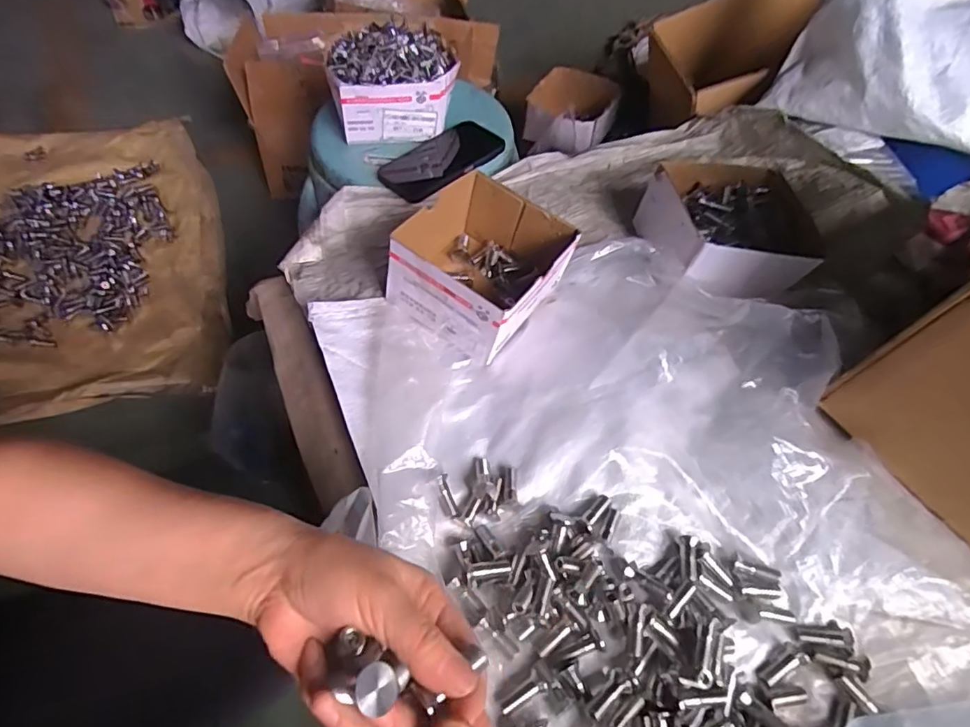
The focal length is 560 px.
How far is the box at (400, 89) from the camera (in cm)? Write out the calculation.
Edges: (325, 70), (459, 70)
Physical size ~ 17.9 cm
Size in the image = 459 - 325 = 134 px
Distance from the camera = focal length * physical size / size in the image = 560 * 17.9 / 134 = 74.8 cm
